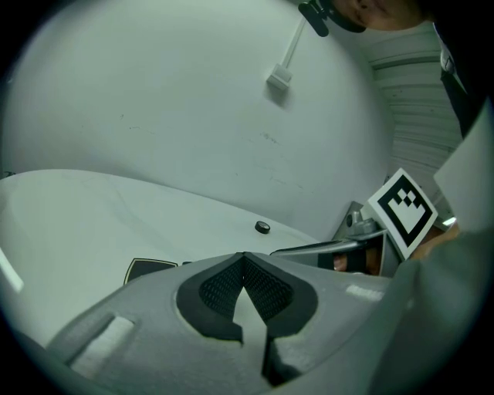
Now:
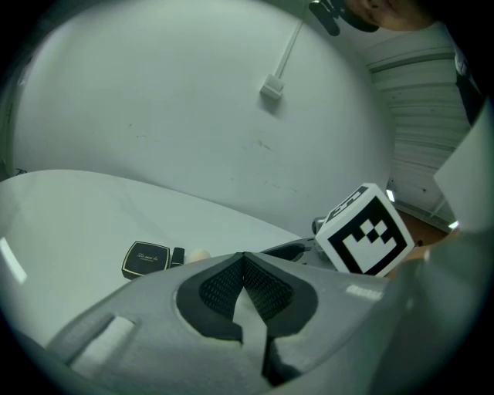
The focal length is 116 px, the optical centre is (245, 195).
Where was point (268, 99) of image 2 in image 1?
[276, 90]
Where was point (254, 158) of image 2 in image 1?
[260, 152]
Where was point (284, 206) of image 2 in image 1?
[289, 203]
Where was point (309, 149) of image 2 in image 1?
[315, 143]
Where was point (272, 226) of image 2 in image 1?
[279, 224]
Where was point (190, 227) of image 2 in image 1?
[195, 232]
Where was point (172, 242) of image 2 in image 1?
[177, 252]
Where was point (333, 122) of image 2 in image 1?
[338, 117]
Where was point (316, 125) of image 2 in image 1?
[322, 119]
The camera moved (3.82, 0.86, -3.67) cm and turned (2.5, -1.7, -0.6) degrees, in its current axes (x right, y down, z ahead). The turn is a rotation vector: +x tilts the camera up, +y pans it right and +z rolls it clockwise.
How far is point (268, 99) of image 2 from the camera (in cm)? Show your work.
In image 1: (276, 90)
Lens distortion: too large to triangulate
Estimated depth ≈ 44.3 cm
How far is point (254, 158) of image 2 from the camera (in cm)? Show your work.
In image 1: (260, 152)
Lens distortion: small
Corrected for the turn = (260, 152) rotated by (-2.5, 1.7, 0.6) degrees = (264, 158)
Shift in x = 264 − 254 = 10 px
Pixels from centre = 264 − 245 = 19 px
Depth = (focal length × move right − pixels from centre × move ahead) ÷ shift = (116 × 3.82 − 19 × (-3.67)) ÷ 10 = (443.12 − (-69.73)) ÷ 10 = 512.85 ÷ 10 = 51.3 cm
